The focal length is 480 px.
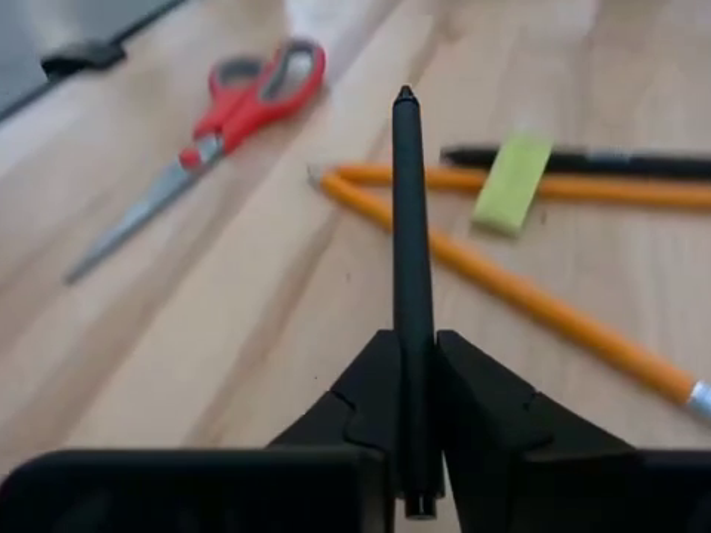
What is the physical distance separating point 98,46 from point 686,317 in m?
0.386

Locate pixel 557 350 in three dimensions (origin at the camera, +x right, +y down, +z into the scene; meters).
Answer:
(0.065, 0.027, 0.151)

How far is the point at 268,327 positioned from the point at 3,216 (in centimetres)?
15.4

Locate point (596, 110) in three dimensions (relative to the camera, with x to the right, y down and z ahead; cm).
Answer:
(12.3, -8.0, 24.1)

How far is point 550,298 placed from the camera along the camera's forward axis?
16.0 centimetres

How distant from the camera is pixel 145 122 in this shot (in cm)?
27.6

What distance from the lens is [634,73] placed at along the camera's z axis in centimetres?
26.3

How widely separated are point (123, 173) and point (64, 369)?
114 mm

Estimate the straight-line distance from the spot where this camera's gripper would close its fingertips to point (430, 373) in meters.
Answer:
0.010

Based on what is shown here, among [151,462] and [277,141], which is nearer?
[151,462]

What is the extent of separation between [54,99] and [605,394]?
1.133ft

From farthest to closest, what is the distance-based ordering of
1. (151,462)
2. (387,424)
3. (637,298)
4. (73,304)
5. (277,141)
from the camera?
(277,141) > (73,304) > (637,298) > (387,424) > (151,462)

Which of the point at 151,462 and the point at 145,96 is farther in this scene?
the point at 145,96

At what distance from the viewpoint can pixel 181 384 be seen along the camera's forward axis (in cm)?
15.7

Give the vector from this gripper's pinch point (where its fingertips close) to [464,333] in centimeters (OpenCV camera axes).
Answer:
(2.3, 0.3, 5.0)

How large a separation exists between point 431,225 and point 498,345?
0.199 feet

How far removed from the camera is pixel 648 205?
0.191 meters

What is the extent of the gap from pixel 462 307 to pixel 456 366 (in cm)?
8.5

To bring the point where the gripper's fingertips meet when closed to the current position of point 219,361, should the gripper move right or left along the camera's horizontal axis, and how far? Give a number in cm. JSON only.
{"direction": "left", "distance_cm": 5.8}

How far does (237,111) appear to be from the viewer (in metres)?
0.256

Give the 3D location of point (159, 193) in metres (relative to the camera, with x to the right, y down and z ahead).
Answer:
(-0.091, -0.034, 0.224)

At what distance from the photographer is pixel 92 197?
232 mm

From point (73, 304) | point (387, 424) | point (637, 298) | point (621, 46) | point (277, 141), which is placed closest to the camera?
point (387, 424)

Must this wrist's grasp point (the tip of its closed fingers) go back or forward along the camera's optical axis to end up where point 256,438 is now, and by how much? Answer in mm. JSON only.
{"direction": "forward", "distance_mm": 33}

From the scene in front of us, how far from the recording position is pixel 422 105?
0.259 metres

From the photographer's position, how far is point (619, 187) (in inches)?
7.68

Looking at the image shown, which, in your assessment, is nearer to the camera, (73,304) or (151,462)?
(151,462)
